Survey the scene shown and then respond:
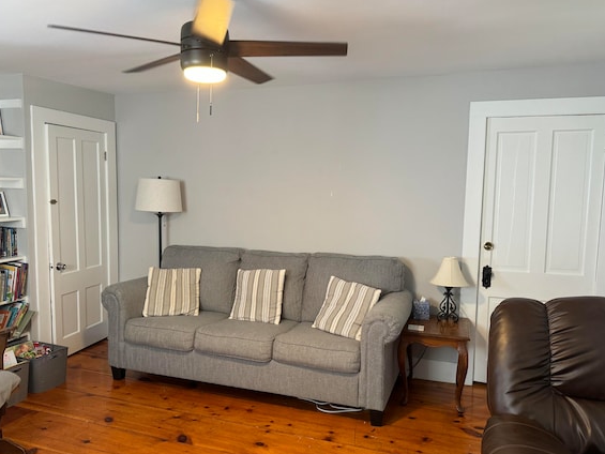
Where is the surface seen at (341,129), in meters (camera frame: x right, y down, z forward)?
(0.30, -0.76, 3.91)

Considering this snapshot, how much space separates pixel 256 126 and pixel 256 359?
1.93 metres

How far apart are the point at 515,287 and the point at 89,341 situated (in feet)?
11.7

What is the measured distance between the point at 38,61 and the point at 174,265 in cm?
179

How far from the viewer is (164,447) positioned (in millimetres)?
2762

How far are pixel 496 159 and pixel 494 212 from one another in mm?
380

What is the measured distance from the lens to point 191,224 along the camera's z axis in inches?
173

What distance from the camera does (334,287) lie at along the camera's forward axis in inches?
140

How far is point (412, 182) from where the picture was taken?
3773 millimetres

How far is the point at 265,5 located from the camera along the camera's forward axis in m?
2.25

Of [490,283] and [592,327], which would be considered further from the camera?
[490,283]

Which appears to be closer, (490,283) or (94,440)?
(94,440)

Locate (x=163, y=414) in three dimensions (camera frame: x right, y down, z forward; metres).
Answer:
(-0.90, 1.21, 3.15)

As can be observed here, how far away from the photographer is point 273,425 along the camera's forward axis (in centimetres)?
306

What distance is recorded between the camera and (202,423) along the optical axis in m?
3.06

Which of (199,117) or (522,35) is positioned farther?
(199,117)

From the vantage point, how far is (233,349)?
3.27 metres

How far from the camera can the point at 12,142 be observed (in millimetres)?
3688

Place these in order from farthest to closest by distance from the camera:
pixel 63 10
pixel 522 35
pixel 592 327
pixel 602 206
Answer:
pixel 602 206, pixel 522 35, pixel 63 10, pixel 592 327

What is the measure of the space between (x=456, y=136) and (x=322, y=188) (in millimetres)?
1069

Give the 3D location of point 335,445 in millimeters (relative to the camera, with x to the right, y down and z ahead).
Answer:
(190, 1255, 2826)

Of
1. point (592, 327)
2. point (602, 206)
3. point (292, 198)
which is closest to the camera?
point (592, 327)

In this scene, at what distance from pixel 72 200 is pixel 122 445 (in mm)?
2182
